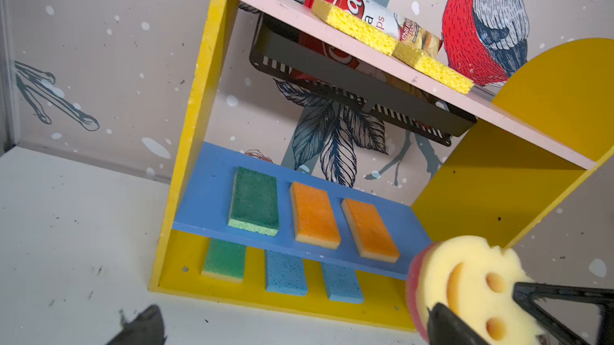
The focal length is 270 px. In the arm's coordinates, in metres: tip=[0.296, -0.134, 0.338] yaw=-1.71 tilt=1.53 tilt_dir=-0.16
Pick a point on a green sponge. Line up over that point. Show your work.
Green sponge: pixel (224, 260)
Going straight down, the gripper lands: below the picture
Gap right in the picture ≈ 0.002 m
Gap up in the picture ≈ 0.269 m
Picture right, in the arm's axes = (cos(yaw), sin(yaw)) = (cos(-1.71), sin(-1.71)) = (-0.139, -0.990)
Picture up, in the arm's axes = (-sin(yaw), cos(yaw)) = (0.990, -0.139)
Move = gap right * picture right + gap up * picture up = 0.002 * (-0.139, -0.990) + 0.269 * (0.990, -0.139) = (0.266, -0.039) m
Goal = tip + move = (0.296, -0.134) + (0.266, -0.039) = (0.562, -0.173) m
Length of the move = sqrt(0.266^2 + (-0.039)^2) = 0.269 m
Lined up before the move (within 0.02 m)? 0.269 >= 0.02, so no
